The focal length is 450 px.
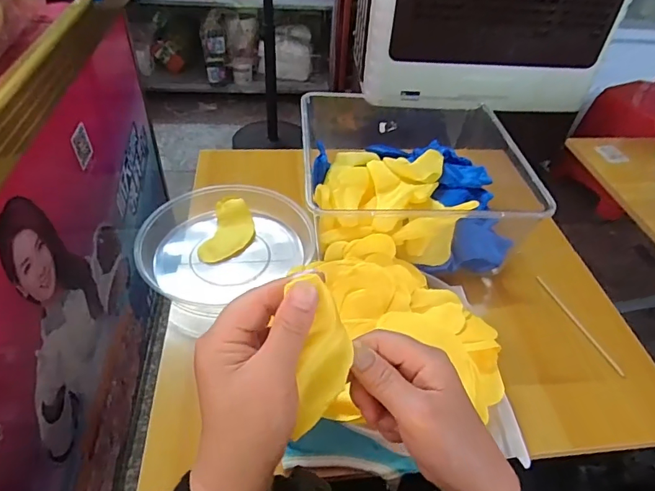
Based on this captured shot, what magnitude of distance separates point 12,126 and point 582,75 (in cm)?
132.3

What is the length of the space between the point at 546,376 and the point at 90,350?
662 millimetres

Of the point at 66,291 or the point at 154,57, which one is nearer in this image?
the point at 66,291

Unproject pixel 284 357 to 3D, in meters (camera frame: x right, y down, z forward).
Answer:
(-0.026, 0.068, 0.272)

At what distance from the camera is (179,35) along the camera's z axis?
69.87 inches

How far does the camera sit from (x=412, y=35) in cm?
119.8

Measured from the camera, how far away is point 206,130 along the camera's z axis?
1.662 m

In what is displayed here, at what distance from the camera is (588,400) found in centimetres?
51.0

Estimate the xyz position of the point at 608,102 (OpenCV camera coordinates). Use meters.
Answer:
(0.852, -0.432, 1.341)

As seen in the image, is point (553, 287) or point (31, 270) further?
point (553, 287)

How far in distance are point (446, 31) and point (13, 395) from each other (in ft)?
3.977

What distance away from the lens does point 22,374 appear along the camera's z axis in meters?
0.537

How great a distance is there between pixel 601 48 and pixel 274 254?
3.600 feet

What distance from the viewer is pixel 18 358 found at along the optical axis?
53.2 centimetres

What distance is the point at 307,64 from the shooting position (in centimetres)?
178.0

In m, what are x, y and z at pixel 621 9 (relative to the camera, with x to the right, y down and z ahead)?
(0.738, -0.592, 1.112)

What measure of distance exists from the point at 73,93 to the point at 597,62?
1.259m

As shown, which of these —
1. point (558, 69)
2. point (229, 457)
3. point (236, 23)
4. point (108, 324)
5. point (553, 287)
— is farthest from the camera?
point (236, 23)

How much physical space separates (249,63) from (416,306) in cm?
146.2

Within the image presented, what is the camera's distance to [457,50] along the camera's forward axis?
1217 mm

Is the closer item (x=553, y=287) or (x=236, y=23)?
(x=553, y=287)

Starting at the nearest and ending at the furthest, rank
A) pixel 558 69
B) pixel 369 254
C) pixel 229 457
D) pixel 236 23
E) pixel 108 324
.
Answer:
1. pixel 229 457
2. pixel 369 254
3. pixel 108 324
4. pixel 558 69
5. pixel 236 23

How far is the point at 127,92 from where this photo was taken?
90.0cm
